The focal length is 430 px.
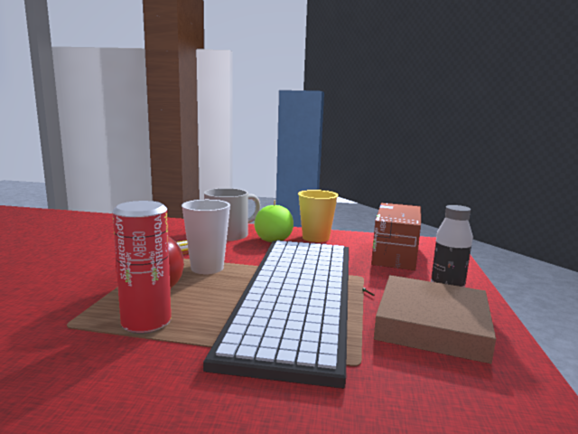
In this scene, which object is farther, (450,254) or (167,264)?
(450,254)

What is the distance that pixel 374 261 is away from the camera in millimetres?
675

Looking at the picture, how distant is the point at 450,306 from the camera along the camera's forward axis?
1.577 ft

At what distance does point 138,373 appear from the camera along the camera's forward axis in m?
0.392

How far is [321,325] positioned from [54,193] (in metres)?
1.906

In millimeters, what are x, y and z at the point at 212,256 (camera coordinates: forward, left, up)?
(608, 108, -56)

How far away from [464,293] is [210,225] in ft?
1.104

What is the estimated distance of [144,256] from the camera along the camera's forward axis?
0.430 meters

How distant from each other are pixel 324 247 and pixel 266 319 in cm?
25.9

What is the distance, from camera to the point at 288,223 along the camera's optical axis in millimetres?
746

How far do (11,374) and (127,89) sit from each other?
1750 mm

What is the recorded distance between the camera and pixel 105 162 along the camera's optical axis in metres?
2.019

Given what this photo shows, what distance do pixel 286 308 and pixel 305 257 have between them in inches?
7.10

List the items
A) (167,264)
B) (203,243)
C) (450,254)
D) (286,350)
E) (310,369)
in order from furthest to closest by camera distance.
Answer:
(203,243), (450,254), (167,264), (286,350), (310,369)

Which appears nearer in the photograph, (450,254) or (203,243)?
(450,254)

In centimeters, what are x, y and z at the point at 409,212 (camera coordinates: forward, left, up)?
(71.9, -20.2, 0.8)

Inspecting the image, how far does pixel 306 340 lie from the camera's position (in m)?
0.426

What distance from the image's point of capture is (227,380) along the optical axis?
1.273 feet

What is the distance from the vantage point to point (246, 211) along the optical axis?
0.781 metres

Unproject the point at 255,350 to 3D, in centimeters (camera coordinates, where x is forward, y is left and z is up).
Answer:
(40.5, 3.2, -12.6)

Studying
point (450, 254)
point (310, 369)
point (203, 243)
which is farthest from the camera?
point (203, 243)

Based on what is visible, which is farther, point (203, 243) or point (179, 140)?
point (179, 140)

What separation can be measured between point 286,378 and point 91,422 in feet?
0.525
